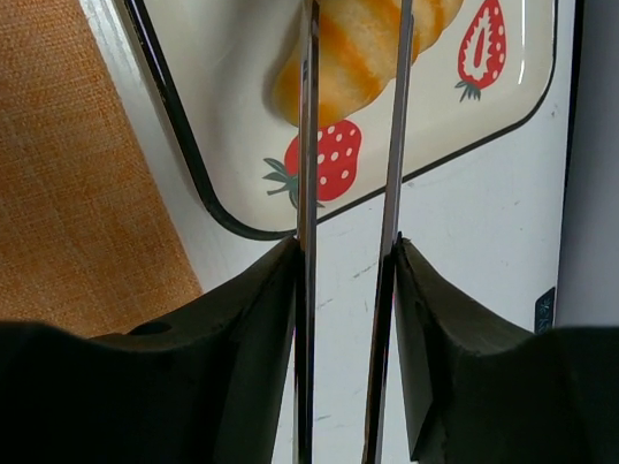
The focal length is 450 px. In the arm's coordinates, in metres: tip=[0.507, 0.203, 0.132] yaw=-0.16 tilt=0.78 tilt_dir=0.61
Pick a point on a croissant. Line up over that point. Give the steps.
Croissant: at (352, 32)
Where the gripper would land: (230, 163)
Error right in the image ≈ 0.052 m
Error up in the image ≈ 0.064 m
Image right, in the arm's axes = (cos(yaw), sin(yaw)) = (cos(-0.16), sin(-0.16)) = (0.987, -0.159)
Image up, in the arm's axes = (-sin(yaw), cos(yaw)) = (0.159, 0.987)
Move = error right × image right + error up × image up = 0.052 × (0.987, -0.159) + 0.064 × (0.159, 0.987) = (0.061, 0.055) m
New position = tip + move = (0.507, 0.203) + (0.061, 0.055) = (0.568, 0.258) m
Length of the move = √(0.061² + 0.055²) = 0.082 m
Already lined up (within 0.02 m)? 0.082 ≥ 0.02, so no
